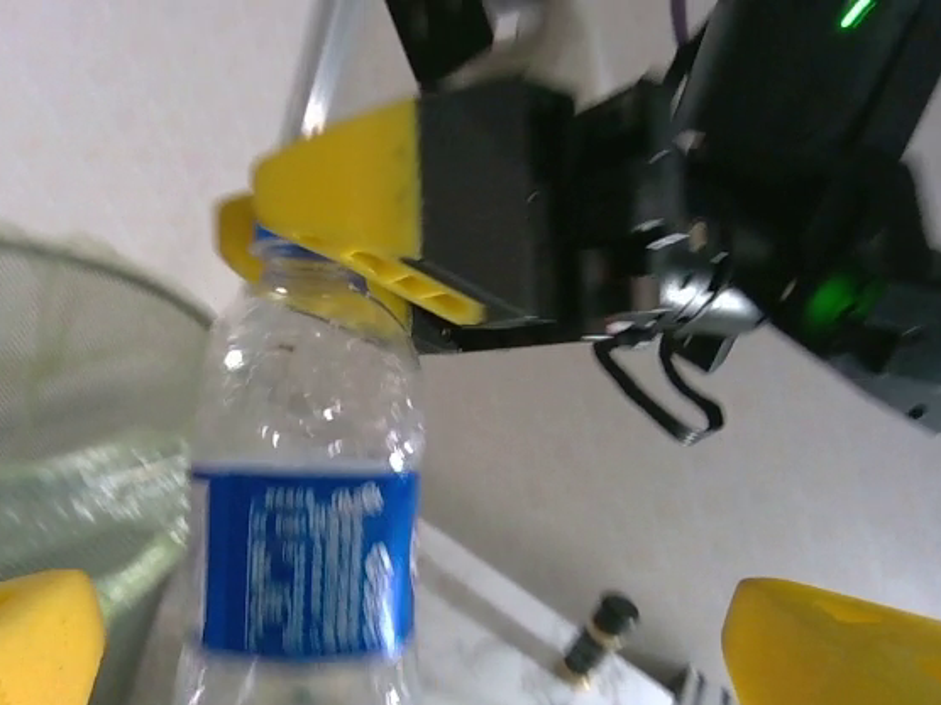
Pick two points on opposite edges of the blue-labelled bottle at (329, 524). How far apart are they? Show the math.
Physical size ~ 5.0 cm
Edges: (194, 522), (412, 526)
Size in the image = sqrt((412 - 194)**2 + (526 - 522)**2) = 218 px
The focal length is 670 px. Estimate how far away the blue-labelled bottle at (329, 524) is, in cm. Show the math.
Depth = focal length * physical size / size in the image = 670 * 5.0 / 218 = 15.4 cm
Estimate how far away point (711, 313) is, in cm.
22.2
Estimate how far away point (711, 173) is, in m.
0.22
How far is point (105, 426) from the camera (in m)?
0.49
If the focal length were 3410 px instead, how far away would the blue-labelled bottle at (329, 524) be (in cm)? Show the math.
Depth = focal length * physical size / size in the image = 3410 * 5.0 / 218 = 78.2 cm
